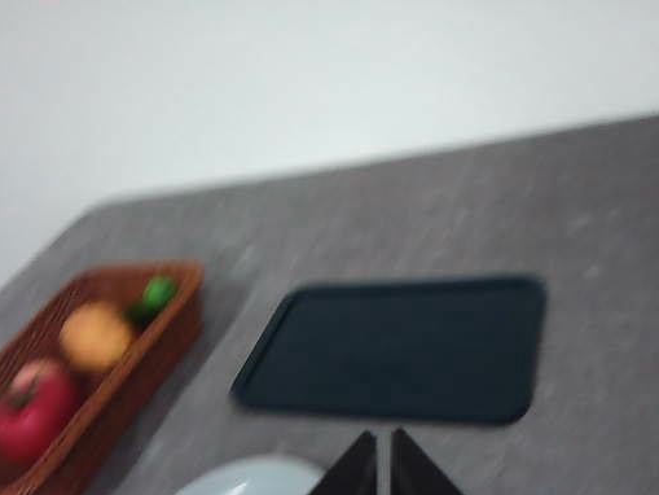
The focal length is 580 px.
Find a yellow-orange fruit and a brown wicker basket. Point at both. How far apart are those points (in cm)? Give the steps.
Yellow-orange fruit: at (96, 336), depth ≈ 56.6 cm
Brown wicker basket: at (150, 356), depth ≈ 55.1 cm
Gap in the image plane ≈ 6.1 cm
Depth gap = 56.6 - 55.1 = 1.5 cm
Total distance = √(gap in the image plane² + depth gap²) = √(6.1² + 1.5²) = 6.3 cm
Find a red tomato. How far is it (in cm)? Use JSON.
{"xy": [27, 411], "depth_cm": 49.2}
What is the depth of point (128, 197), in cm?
97.8
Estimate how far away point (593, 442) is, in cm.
38.9
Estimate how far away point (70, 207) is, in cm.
102.2
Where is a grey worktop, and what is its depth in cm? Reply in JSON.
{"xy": [655, 233], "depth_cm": 51.7}
